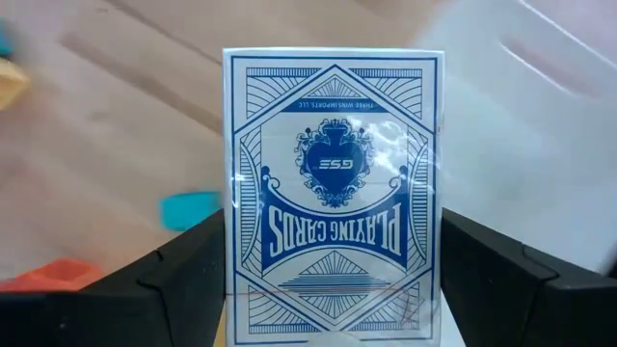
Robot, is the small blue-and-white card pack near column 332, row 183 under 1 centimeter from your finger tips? no
